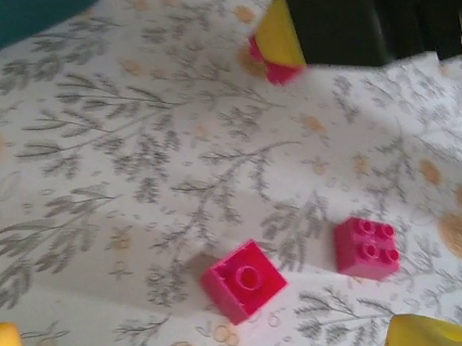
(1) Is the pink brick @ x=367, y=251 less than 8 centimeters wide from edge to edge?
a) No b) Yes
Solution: b) Yes
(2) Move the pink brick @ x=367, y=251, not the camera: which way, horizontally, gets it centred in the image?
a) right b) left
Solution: b) left
